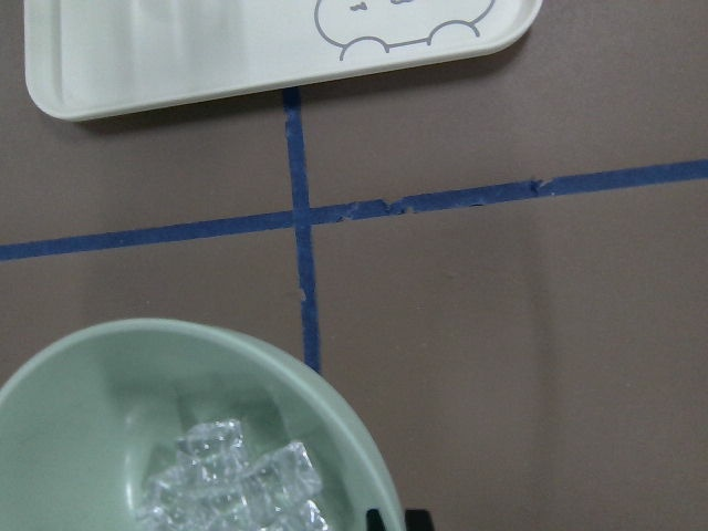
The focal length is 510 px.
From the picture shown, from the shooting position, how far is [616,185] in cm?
26.6

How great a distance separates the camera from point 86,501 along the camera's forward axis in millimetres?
192

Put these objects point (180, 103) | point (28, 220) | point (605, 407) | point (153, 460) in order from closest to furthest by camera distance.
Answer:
point (153, 460) < point (605, 407) < point (180, 103) < point (28, 220)

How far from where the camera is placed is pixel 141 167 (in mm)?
312

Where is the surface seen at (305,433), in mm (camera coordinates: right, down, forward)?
(-19, 65, 196)

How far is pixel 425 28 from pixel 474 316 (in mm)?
163

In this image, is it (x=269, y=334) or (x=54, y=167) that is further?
(x=54, y=167)

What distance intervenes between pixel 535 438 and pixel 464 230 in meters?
0.115

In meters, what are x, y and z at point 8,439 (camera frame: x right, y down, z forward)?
(-0.123, 0.063, 0.181)

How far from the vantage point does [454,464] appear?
271 mm

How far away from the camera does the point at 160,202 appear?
0.308 meters

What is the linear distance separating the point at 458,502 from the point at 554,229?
0.153 metres

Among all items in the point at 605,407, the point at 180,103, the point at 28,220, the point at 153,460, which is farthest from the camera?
the point at 28,220

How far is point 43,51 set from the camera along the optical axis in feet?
1.070

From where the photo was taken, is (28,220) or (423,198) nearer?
(423,198)

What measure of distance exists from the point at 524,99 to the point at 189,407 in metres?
0.227

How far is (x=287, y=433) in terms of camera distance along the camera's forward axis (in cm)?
19.6

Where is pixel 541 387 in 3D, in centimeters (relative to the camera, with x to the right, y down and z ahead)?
(9.7, 6.5, 26.6)

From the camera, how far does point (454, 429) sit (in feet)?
0.892

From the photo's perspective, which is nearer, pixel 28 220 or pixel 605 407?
pixel 605 407

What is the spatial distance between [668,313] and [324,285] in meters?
0.179

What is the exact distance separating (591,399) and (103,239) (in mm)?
293

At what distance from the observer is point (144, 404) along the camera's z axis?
7.73 inches
